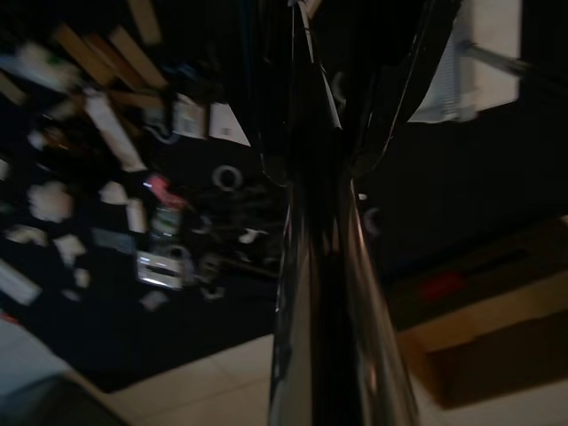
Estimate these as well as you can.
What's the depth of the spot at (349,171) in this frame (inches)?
Maybe 3 in.
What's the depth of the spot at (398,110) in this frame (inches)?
Maybe 3 in.
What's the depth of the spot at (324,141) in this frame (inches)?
Maybe 3 in.
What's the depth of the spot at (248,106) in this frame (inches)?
Maybe 3 in.
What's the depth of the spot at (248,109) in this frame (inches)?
Maybe 3 in.
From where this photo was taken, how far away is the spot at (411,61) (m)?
Roughly 0.07 m from the viewpoint.
